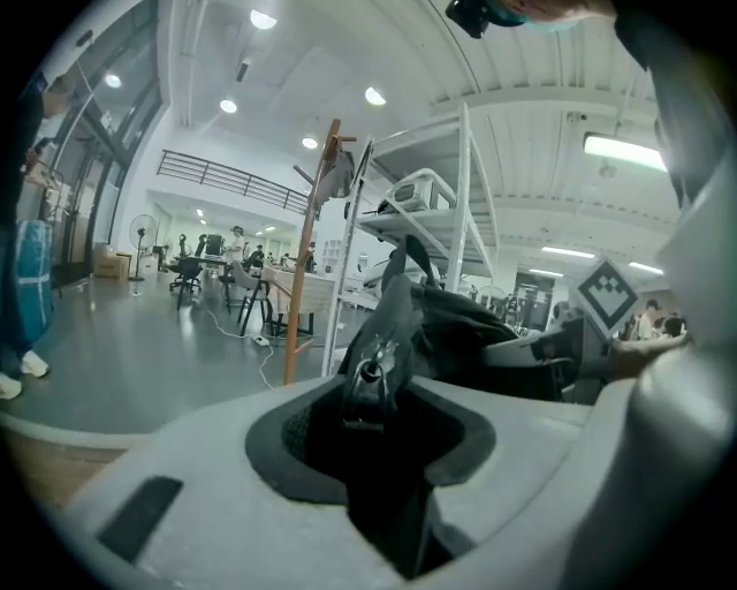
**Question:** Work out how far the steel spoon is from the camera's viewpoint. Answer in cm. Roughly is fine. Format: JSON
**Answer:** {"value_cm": null}

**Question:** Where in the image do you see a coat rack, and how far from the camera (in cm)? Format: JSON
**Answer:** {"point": [302, 265], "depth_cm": 55}

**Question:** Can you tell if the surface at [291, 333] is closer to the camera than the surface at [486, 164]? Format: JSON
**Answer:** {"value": true}

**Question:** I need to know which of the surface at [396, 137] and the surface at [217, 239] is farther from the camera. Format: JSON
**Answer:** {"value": "surface at [217, 239]"}

